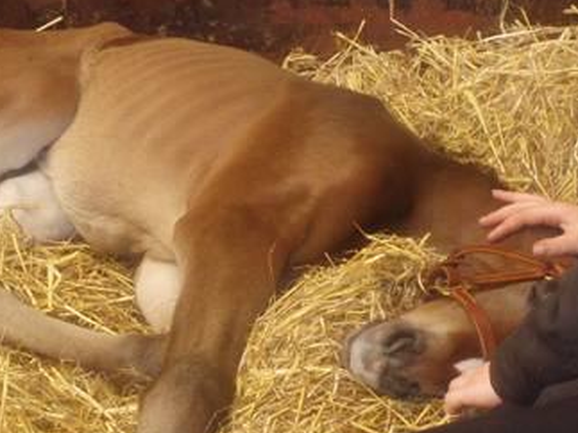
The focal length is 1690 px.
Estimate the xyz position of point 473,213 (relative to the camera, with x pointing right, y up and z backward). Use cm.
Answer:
(44, 1, -401)

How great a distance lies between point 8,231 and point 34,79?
440 mm

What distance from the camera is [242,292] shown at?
3.72m

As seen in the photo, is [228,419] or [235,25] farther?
[235,25]

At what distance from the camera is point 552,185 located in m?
4.37

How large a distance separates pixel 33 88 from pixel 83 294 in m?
0.65

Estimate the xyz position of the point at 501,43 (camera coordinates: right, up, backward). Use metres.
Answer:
(0.62, 0.50, -4.88)

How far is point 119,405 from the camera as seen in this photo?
375 cm

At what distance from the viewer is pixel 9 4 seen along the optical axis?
5.15 metres

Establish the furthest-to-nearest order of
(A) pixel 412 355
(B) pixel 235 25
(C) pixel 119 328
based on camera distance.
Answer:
(B) pixel 235 25, (C) pixel 119 328, (A) pixel 412 355

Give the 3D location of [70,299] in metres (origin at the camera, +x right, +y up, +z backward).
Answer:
(-0.55, -0.21, -4.27)

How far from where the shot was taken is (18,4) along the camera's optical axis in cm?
515

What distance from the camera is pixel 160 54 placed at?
4.71 meters

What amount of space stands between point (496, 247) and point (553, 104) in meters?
1.02

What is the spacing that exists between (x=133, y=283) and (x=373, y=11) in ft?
3.90

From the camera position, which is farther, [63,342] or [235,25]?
[235,25]

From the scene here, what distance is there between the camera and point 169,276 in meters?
4.23

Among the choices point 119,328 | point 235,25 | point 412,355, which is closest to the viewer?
point 412,355

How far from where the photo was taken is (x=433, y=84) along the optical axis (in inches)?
188

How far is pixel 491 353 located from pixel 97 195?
4.96 feet

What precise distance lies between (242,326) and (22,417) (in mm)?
509

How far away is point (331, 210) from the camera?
3.97m

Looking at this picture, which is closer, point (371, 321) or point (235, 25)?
point (371, 321)
